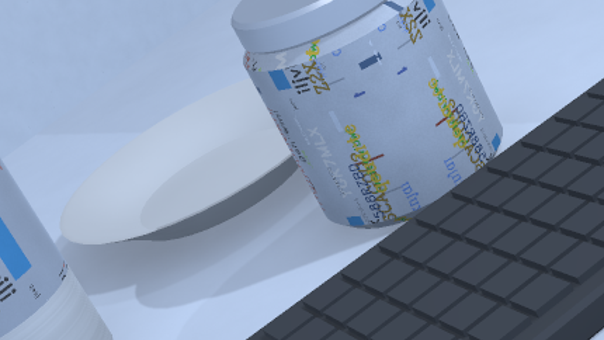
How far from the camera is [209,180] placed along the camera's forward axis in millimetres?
766

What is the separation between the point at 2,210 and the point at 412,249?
0.574ft

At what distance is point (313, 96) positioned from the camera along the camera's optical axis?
596mm

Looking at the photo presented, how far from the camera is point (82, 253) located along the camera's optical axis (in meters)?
0.773

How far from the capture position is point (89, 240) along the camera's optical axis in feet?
2.349

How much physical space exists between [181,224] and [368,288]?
6.48 inches

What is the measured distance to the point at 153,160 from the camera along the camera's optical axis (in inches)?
31.94

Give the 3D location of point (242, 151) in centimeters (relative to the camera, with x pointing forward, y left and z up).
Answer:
(78.3, 3.2, 1.0)

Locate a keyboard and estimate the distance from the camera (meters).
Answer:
[589,205], 0.519 meters

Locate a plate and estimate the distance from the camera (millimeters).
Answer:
(183, 173), 795 millimeters

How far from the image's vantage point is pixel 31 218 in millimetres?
629

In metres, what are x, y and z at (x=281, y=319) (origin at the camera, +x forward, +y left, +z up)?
(0.558, 0.008, -0.057)

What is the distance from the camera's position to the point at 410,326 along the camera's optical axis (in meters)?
0.506

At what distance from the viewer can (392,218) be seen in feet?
2.019
